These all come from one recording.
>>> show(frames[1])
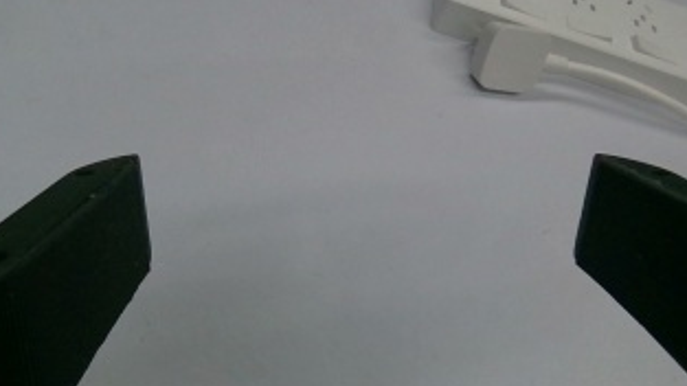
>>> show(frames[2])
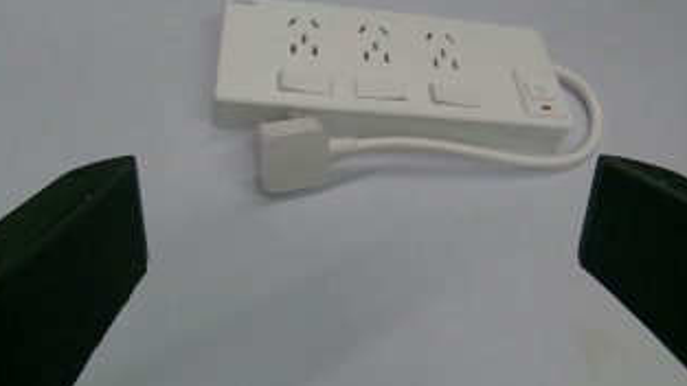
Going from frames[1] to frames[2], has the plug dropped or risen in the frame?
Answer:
dropped
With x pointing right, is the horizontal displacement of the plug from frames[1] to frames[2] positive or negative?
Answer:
negative
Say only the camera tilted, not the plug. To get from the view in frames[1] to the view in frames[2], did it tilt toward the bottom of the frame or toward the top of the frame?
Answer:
toward the top of the frame
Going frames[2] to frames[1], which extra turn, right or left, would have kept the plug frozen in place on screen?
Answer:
right
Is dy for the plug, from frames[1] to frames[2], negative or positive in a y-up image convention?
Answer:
negative
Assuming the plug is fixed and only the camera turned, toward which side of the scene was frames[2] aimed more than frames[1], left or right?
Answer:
right
